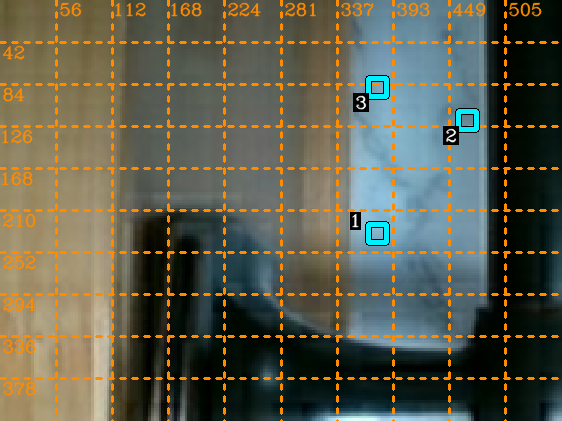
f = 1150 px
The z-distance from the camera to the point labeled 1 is 0.22 meters.
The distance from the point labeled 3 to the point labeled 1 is 0.03 meters.
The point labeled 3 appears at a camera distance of 0.23 meters.
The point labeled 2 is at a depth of 0.22 meters.
